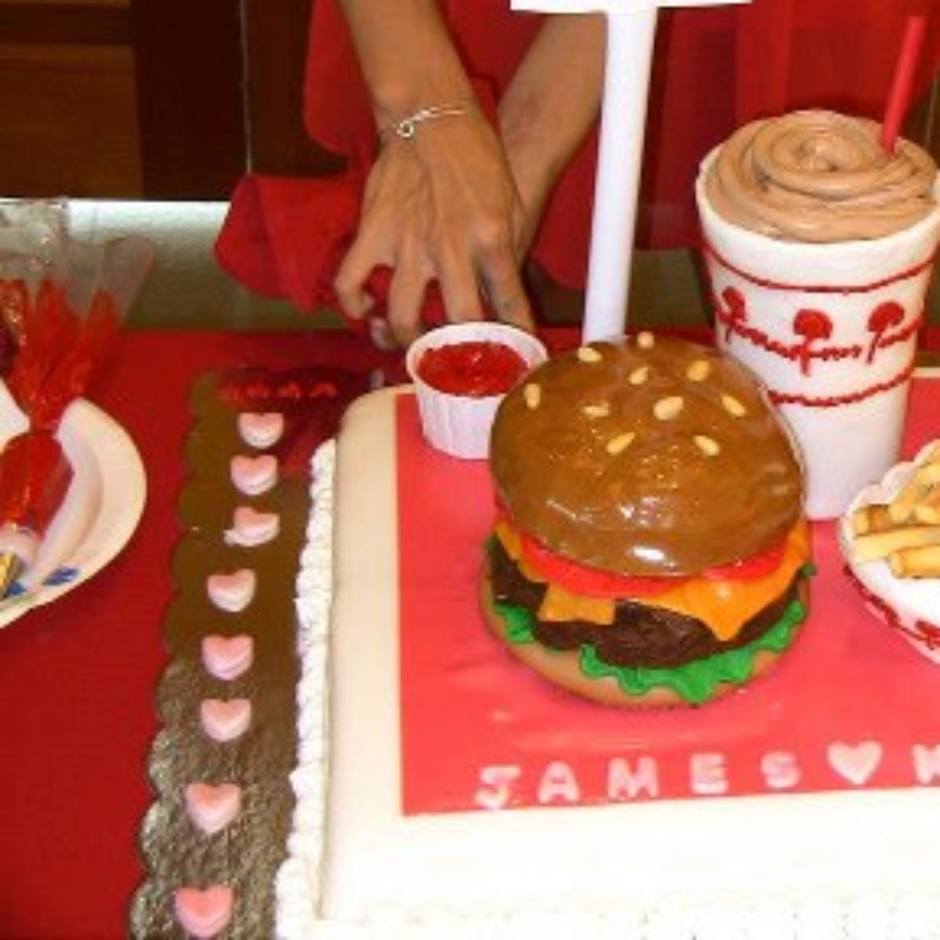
The physical width of the burger top bun near (645,460) comes out to 0.4 ft.
The true width of the burger cake is 0.4 ft.
The depth of the paper drink cup near (827,336) is 4.8 ft.
The burger top bun near (645,460) appears at a camera distance of 4.6 ft.
